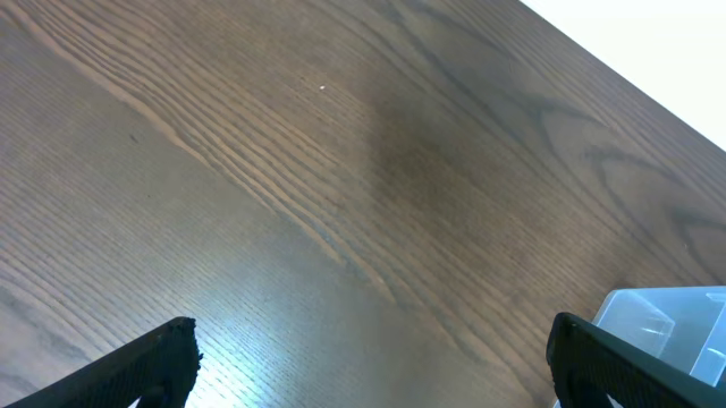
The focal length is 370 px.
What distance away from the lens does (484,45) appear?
0.41 meters

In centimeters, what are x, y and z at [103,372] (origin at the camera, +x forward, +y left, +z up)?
(6.5, 4.7, -3.0)

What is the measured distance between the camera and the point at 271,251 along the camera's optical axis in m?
0.34

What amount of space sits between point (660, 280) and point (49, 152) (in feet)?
2.05

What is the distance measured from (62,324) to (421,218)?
0.33 metres

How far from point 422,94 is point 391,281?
0.20 m

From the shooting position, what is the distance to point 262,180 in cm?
35.1

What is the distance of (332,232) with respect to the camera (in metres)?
0.35

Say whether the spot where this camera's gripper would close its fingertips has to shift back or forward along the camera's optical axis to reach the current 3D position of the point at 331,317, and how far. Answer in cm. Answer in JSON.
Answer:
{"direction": "forward", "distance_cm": 24.6}

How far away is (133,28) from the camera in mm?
355

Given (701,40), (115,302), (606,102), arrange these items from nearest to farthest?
(115,302), (701,40), (606,102)

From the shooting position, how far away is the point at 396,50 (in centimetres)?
39.2

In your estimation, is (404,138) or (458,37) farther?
(458,37)

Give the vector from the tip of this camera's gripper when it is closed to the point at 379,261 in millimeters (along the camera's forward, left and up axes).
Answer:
(261, -15, -21)

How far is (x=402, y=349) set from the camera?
1.137 ft

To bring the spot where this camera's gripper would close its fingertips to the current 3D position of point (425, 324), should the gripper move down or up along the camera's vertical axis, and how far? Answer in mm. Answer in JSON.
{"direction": "down", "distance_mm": 81}

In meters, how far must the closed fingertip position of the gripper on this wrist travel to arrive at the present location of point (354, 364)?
0.27

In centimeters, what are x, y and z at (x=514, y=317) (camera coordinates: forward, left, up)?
(36.7, -14.9, -11.3)

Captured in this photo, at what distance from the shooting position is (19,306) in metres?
0.31

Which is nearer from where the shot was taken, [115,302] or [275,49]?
[115,302]

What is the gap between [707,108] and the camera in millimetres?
400

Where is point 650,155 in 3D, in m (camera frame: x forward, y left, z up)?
(0.419, -0.328, 0.057)

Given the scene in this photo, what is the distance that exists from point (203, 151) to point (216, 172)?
0.02 m

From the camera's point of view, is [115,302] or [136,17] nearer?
[115,302]

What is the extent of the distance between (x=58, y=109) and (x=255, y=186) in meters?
0.19

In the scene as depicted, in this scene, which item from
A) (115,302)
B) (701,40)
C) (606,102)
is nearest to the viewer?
(115,302)

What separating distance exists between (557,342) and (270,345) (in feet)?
0.95
